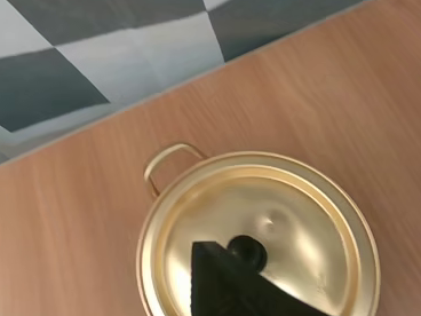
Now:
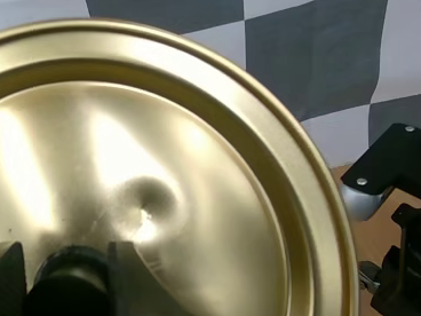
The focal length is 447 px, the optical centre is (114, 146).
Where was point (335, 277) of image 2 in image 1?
moved
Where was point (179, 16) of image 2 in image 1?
out of view
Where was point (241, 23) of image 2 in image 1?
out of view
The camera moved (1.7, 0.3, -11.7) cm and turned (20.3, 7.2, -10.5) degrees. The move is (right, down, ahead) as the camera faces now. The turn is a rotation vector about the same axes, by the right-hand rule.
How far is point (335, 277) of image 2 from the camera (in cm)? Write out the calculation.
Same point in image 1: it moved, so can't triangulate
Depth by eye ≈ 14.2 cm
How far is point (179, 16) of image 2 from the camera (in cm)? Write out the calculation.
Same point in image 1: out of view, so can't triangulate
Depth by eye ≈ 46.0 cm
